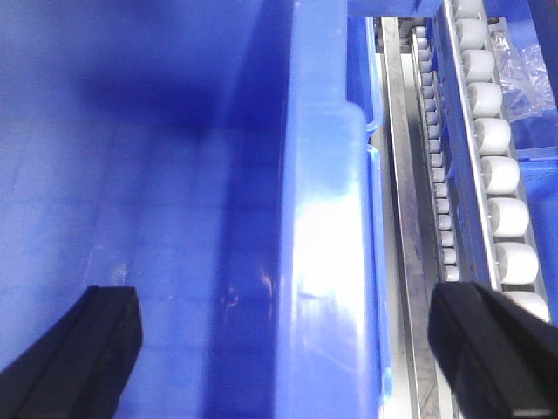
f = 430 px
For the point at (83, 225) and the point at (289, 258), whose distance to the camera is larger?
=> the point at (83, 225)
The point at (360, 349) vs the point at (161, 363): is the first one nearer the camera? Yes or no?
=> yes
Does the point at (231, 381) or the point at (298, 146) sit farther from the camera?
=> the point at (231, 381)
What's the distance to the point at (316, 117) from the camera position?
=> 14.0 cm
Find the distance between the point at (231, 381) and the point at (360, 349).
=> 16.5 cm
